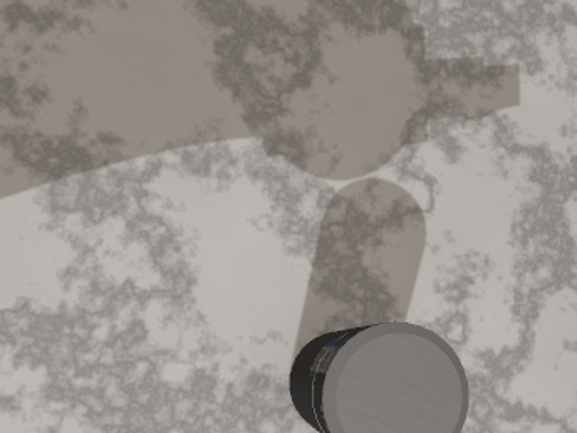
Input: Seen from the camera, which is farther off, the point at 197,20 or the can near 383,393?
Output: The point at 197,20
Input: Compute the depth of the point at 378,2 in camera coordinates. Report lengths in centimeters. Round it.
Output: About 41 centimeters
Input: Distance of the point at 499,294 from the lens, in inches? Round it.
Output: About 15 inches
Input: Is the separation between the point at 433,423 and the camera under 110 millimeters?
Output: No
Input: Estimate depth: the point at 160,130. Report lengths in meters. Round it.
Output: About 0.39 meters
